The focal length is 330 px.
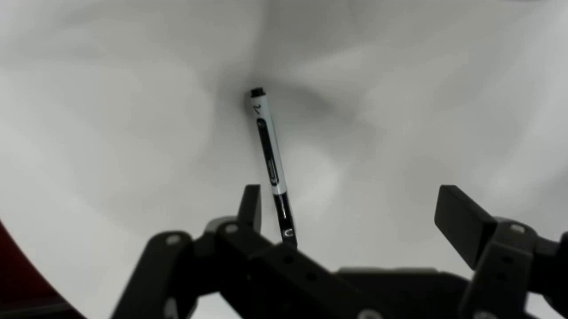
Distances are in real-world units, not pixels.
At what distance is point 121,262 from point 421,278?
248 millimetres

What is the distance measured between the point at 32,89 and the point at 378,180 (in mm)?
247

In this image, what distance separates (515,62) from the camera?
21.7cm

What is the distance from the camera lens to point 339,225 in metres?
0.26

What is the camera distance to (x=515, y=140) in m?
0.24

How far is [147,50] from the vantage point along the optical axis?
208 millimetres

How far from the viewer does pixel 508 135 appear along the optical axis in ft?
0.77

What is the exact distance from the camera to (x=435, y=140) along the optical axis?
0.772ft

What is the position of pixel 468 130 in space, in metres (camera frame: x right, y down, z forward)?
(0.130, -0.021, 0.233)

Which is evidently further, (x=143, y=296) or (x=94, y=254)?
(x=94, y=254)

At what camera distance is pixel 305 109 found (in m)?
0.23

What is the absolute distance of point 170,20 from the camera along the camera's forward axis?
20.3 cm

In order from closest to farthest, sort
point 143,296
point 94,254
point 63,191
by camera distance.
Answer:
point 143,296, point 63,191, point 94,254

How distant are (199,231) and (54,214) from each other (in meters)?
0.11

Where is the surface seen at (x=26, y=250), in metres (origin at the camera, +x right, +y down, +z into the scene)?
(-0.207, 0.072, 0.259)

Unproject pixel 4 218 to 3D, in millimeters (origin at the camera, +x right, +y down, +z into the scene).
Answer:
(-215, 44, 248)

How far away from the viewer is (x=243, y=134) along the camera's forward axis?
0.23m

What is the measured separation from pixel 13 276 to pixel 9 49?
127.5 centimetres

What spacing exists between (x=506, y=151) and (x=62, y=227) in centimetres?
34.0

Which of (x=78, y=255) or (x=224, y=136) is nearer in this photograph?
(x=224, y=136)

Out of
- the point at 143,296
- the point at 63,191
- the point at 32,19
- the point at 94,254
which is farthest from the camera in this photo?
the point at 94,254

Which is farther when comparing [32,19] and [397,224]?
[397,224]

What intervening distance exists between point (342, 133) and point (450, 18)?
0.10 meters
